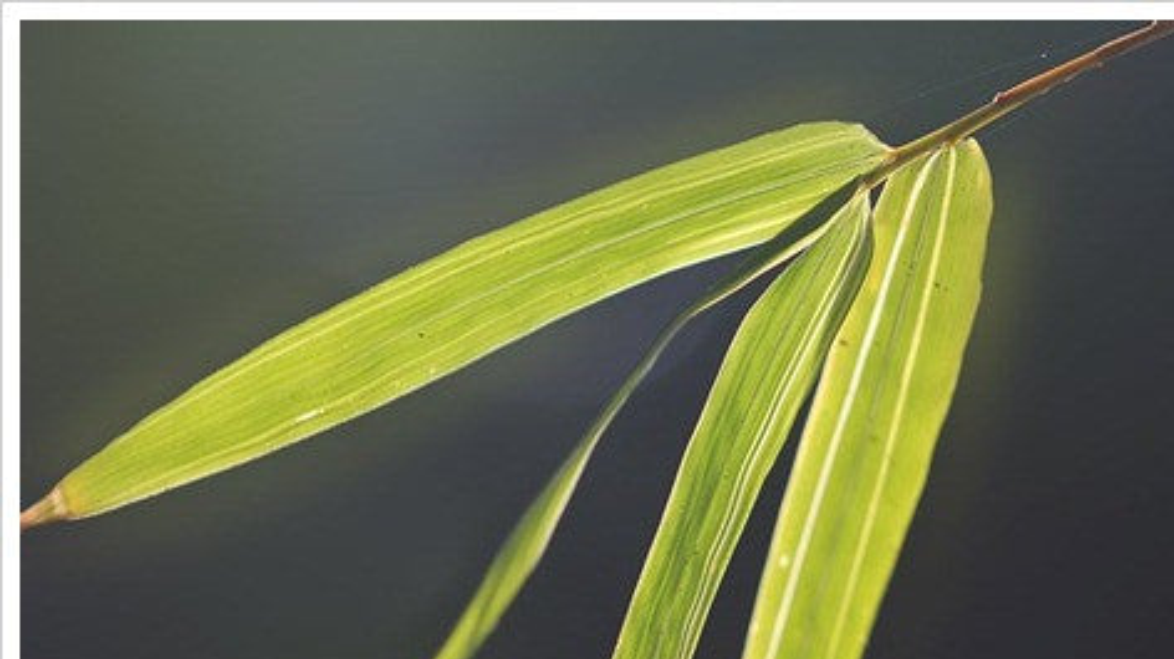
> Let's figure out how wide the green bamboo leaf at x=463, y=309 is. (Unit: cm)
around 1.2 cm
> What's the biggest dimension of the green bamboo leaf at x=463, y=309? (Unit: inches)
around 4.5 in
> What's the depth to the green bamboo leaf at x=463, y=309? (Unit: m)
around 0.265 m
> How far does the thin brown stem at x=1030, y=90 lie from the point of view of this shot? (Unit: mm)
around 245 mm
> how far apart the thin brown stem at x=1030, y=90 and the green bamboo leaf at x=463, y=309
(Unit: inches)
around 2.9 in
